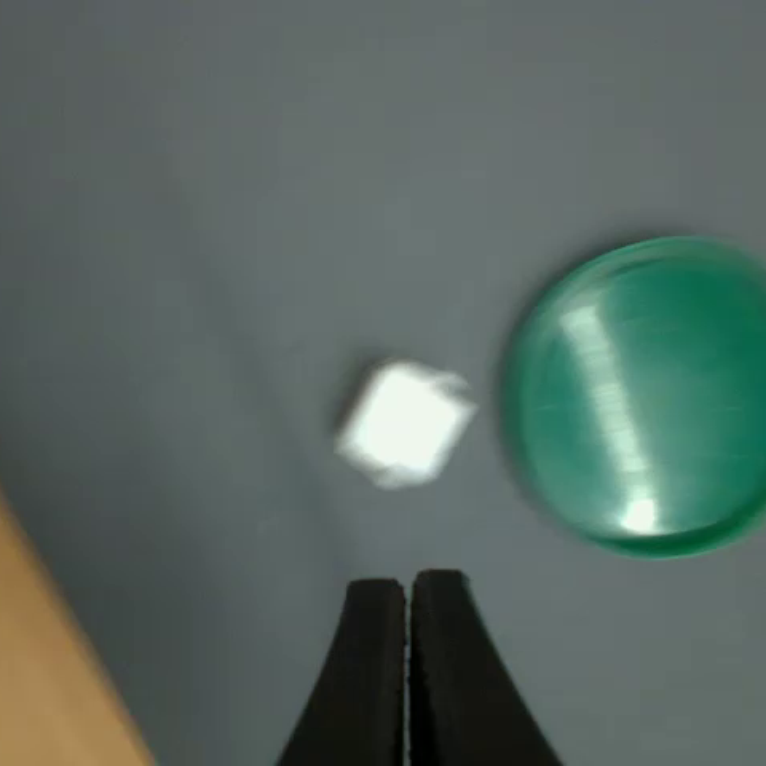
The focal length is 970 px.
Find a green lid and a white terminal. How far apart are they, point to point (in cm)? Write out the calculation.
Green lid: pixel (663, 393), depth ≈ 25.6 cm
White terminal: pixel (404, 422), depth ≈ 24.0 cm
Offset in the image plane ≈ 6.9 cm
Depth offset = 25.6 - 24.0 = 1.6 cm
Straight-line distance = sqrt(offset in the image plane^2 + depth offset^2) = sqrt(6.9^2 + 1.6^2) = 7.1 cm
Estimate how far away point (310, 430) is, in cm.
24.6
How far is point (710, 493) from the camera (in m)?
0.262
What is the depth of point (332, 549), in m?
0.251
